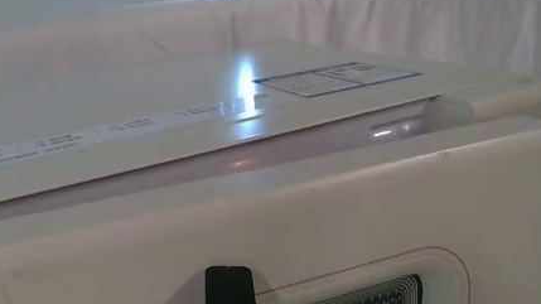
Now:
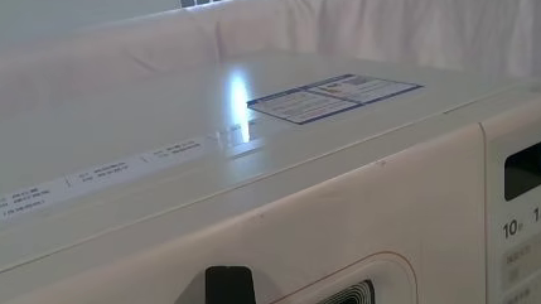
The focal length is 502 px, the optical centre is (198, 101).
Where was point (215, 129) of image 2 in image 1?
[225, 100]
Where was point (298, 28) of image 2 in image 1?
[308, 23]
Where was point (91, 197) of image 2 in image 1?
[121, 142]
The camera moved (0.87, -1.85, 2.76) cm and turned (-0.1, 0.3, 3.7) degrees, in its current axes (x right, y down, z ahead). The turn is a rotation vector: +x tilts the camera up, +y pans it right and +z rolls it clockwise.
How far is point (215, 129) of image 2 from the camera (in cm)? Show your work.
In image 1: (225, 100)
Lens distortion: small
With the camera's turn undone = (225, 100) rotated by (0.1, -0.3, -3.7) degrees = (222, 97)
Parallax in y = 97 − 129 = -32 px
Pixels from centre = 97 − 101 = -4 px
Depth = (focal length × move down − pixels from centre × move ahead) / parallax = (502 × (-1.85) − (-4) × 2.76) / (-32) = (-928.7 − (-11.04)) / (-32) = -917.66 / (-32) = 28.7 cm
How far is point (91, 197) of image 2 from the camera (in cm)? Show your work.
In image 1: (121, 142)
Lens distortion: small
With the camera's turn undone = (121, 142) rotated by (0.1, -0.3, -3.7) degrees = (121, 146)
Parallax in y = 146 − 197 = -51 px
Pixels from centre = 146 − 101 = 45 px
Depth = (focal length × move down − pixels from centre × move ahead) / parallax = (502 × (-1.85) − 45 × 2.76) / (-51) = (-928.7 − 124.2) / (-51) = -1052.9 / (-51) = 20.6 cm
